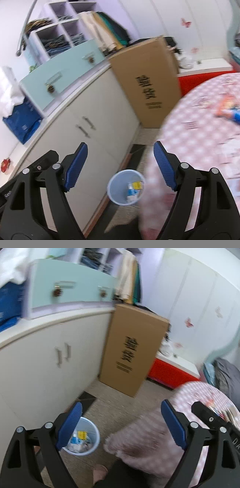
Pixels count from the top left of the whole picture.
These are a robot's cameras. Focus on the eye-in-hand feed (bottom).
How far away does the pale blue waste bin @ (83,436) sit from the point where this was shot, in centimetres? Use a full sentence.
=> From where the picture was taken, the pale blue waste bin @ (83,436) is about 66.0 centimetres away.
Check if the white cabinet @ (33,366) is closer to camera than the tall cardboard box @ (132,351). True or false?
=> True.
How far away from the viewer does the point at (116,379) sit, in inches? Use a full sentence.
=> The estimated depth of the point at (116,379) from the camera is 45.4 inches.
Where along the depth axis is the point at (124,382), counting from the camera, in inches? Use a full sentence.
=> Measured from the camera, the point at (124,382) is 44.8 inches away.
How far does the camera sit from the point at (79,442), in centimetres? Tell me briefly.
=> The point at (79,442) is at a depth of 61.4 centimetres.
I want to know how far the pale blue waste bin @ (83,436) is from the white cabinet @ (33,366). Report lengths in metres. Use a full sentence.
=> The straight-line distance between the pale blue waste bin @ (83,436) and the white cabinet @ (33,366) is 0.573 metres.
